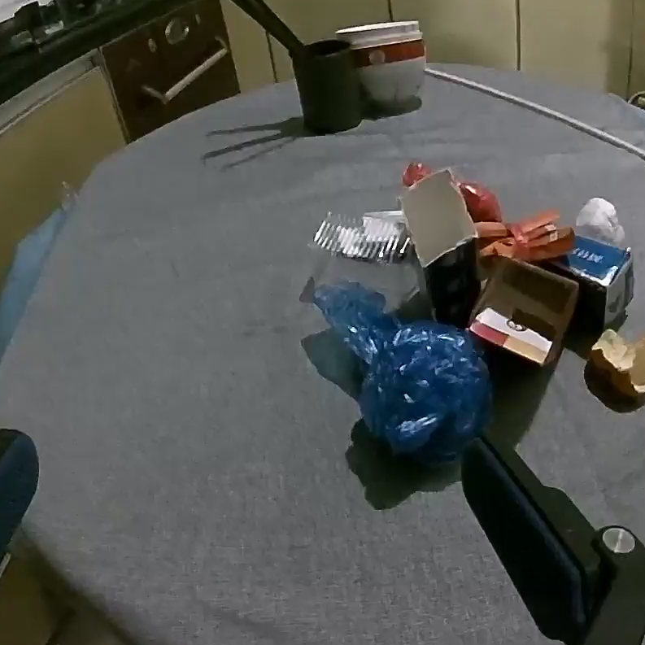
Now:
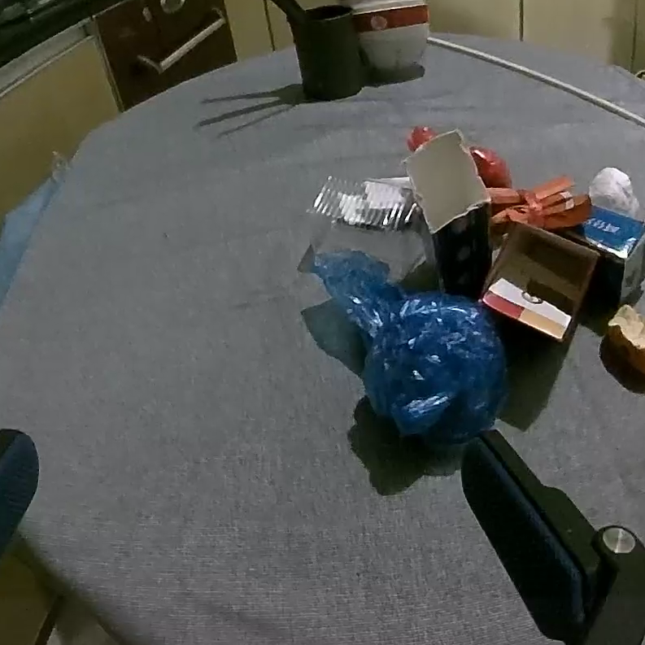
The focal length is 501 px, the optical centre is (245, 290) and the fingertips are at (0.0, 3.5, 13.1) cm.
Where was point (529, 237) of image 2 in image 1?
[514, 269]
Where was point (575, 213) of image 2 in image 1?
[559, 245]
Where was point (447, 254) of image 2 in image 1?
[438, 286]
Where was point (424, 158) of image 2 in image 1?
[416, 195]
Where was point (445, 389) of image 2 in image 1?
[434, 410]
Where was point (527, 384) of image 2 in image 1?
[512, 406]
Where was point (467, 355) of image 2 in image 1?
[454, 380]
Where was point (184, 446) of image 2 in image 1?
[193, 465]
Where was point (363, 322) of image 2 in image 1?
[360, 350]
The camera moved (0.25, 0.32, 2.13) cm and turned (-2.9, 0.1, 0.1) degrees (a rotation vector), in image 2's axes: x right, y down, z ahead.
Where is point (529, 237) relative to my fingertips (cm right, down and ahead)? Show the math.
Match in image 1: (514, 269)
Lens distortion: too large to triangulate
Estimated depth ≈ 22.7 cm
Right of the camera ≈ 14.6 cm
Down from the camera ≈ -2.7 cm
From the fingertips = (right, down, depth) - fingertips = (14.6, -2.7, 22.7) - (0.0, 3.5, 13.1) = (14.6, -6.2, 9.6) cm
Between the fingers? no
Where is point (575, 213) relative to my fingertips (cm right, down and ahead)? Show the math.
Match in image 1: (559, 245)
Lens distortion: too large to triangulate
Estimated depth ≈ 24.3 cm
Right of the camera ≈ 19.2 cm
Down from the camera ≈ -4.5 cm
From the fingertips = (right, down, depth) - fingertips = (19.2, -4.5, 24.3) - (0.0, 3.5, 13.1) = (19.2, -8.0, 11.2) cm
Between the fingers? no
